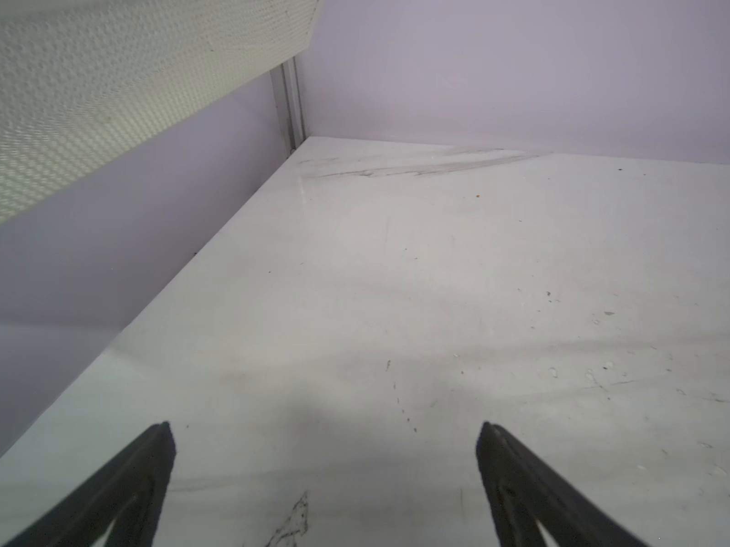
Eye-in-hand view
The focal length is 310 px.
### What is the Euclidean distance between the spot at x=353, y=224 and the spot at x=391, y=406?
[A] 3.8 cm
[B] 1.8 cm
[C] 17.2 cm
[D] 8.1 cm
C

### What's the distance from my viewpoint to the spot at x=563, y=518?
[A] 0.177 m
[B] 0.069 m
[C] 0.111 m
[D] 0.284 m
B

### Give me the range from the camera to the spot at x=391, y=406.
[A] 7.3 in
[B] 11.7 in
A

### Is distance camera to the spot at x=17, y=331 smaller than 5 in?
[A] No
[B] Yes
A

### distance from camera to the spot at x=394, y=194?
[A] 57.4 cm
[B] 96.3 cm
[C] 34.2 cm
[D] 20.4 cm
C

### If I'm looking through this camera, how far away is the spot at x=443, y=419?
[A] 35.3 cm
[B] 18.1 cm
B

